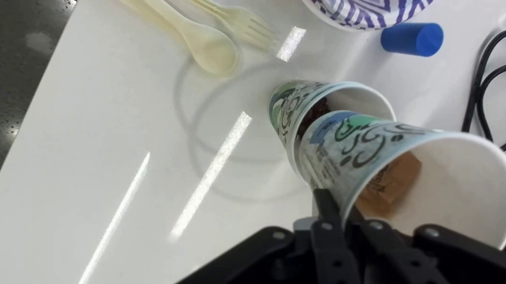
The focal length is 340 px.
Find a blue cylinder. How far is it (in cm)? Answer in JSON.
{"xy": [413, 39], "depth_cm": 31.3}
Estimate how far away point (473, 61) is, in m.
0.399
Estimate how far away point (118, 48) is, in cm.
30.1
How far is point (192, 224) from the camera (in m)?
0.388
